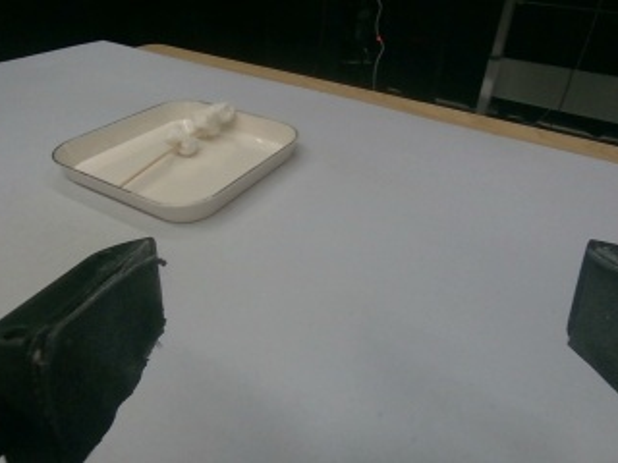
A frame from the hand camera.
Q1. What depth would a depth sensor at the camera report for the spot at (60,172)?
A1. about 13.0 in

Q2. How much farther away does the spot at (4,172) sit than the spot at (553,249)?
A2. about 2.6 in

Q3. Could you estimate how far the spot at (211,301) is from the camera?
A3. about 8.8 in

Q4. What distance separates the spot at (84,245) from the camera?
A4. about 10.2 in

